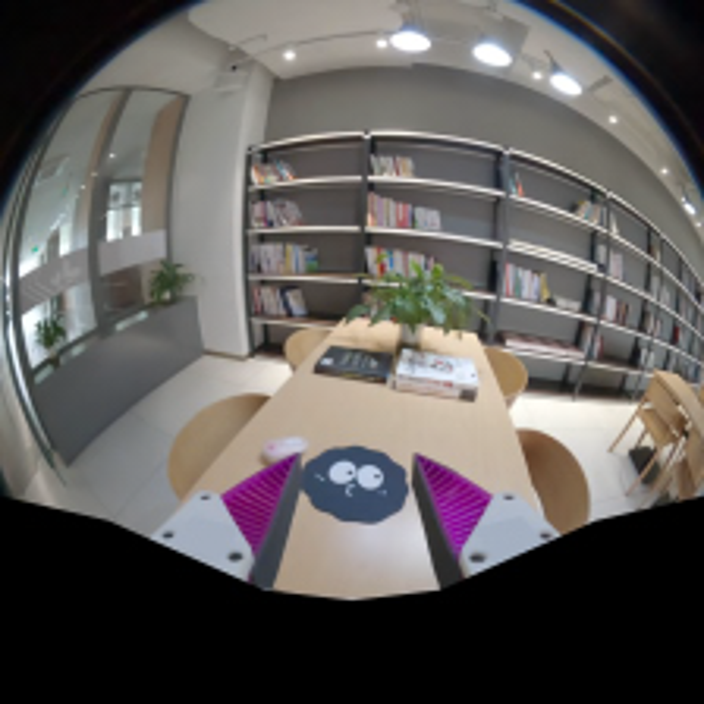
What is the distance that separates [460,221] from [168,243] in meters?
2.93

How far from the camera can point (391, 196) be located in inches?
81.66

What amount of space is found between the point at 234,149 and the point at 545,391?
3712mm

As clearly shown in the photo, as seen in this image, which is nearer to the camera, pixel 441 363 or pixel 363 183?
pixel 441 363

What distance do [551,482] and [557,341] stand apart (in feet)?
7.36

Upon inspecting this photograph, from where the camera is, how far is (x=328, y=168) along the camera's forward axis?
2062 mm

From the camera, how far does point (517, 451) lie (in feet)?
1.89

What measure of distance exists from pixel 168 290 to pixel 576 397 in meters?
4.26

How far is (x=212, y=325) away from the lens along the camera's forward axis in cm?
259.1

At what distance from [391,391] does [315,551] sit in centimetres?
54.8

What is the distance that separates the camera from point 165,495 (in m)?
1.11

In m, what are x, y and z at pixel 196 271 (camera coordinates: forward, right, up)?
(2.378, -1.579, 0.801)

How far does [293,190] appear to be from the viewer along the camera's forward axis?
223.4 centimetres

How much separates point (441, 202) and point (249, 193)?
1.75 m

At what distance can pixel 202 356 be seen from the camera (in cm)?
271.7

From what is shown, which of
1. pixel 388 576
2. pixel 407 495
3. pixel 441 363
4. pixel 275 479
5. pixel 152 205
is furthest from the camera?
pixel 152 205

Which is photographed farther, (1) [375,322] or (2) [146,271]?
(2) [146,271]

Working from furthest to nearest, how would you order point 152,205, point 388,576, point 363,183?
point 152,205
point 363,183
point 388,576

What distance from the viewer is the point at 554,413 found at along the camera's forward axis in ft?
6.24

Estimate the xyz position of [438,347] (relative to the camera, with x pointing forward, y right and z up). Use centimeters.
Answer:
(116.9, 37.6, 1.7)

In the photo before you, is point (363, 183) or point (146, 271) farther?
point (146, 271)

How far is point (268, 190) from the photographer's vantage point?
7.472 feet

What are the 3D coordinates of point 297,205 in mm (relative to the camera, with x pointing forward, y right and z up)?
(2285, -520, 1358)
